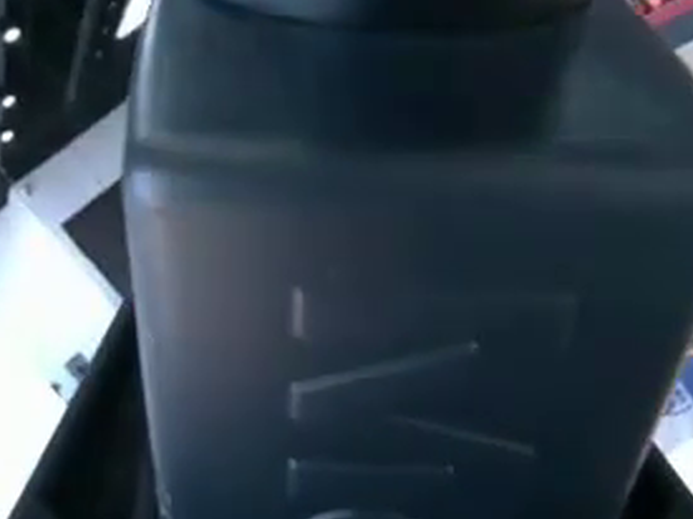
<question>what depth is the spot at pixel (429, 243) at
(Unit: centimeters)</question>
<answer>5.0 centimeters</answer>
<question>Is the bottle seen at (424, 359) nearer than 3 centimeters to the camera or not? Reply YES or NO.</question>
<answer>NO</answer>
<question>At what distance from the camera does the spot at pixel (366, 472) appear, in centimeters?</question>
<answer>6.0 centimeters</answer>
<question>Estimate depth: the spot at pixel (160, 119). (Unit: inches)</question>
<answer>1.9 inches</answer>
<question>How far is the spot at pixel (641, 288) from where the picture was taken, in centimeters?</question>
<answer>5.3 centimeters</answer>
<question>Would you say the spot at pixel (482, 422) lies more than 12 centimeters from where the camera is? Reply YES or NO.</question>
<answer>NO</answer>
